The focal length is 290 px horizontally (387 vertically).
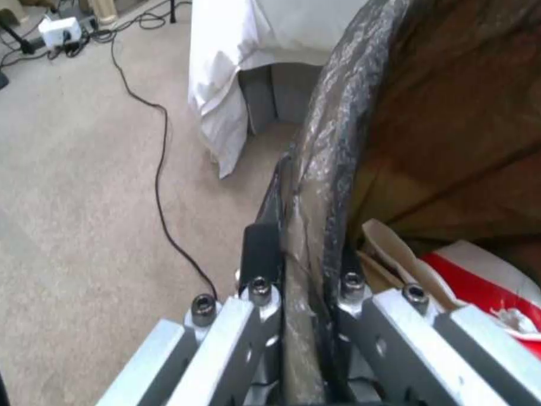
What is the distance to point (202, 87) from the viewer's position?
0.62 meters

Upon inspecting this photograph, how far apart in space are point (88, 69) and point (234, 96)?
92.4cm

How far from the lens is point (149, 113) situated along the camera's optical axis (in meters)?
1.02

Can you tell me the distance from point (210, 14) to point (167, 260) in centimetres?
41.6

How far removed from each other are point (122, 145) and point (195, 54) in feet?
1.52

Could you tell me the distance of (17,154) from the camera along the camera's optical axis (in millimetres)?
967

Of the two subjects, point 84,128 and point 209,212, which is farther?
point 84,128

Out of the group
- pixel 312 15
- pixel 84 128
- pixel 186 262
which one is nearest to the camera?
pixel 312 15

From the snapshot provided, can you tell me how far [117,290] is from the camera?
64.4 cm

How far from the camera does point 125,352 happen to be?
0.57 meters

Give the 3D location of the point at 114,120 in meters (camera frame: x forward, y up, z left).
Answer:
(1.018, 0.220, 0.555)

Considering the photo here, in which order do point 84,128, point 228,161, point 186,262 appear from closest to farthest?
point 186,262 → point 228,161 → point 84,128

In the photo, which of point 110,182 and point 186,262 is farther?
point 110,182

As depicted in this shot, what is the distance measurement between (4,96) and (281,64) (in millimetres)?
1246

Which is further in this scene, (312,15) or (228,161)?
(228,161)

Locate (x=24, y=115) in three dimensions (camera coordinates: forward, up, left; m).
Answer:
(1.104, 0.257, 0.961)

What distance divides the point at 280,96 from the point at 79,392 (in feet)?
2.28

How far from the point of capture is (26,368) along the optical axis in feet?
1.86

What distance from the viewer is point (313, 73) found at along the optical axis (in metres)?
0.75

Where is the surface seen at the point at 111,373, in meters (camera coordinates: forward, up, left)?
(0.548, -0.246, 0.306)

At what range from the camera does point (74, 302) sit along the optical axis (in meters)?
0.64

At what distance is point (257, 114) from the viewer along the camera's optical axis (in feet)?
2.73

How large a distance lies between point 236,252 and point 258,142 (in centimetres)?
29.3
